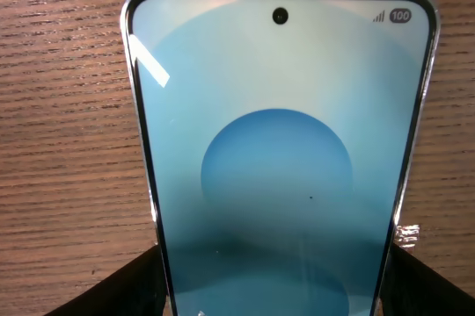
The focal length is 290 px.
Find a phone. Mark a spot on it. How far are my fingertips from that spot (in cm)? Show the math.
Where the fingertips would meet: pixel (269, 259), depth ≈ 9.5 cm
Phone: pixel (278, 83), depth ≈ 7.0 cm
Ahead = object depth - fingertip depth = 7.0 - 9.5 = -2.5 cm
Right of the fingertips ≈ 0.2 cm
Down from the fingertips ≈ -5.2 cm
Straight-line distance = sqrt(ahead^2 + right^2 + down^2) = sqrt((-2.5)^2 + 0.2^2 + (-5.2)^2) = 5.8 cm
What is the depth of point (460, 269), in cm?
10.4
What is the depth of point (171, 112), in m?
0.073
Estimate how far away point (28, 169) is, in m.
0.087
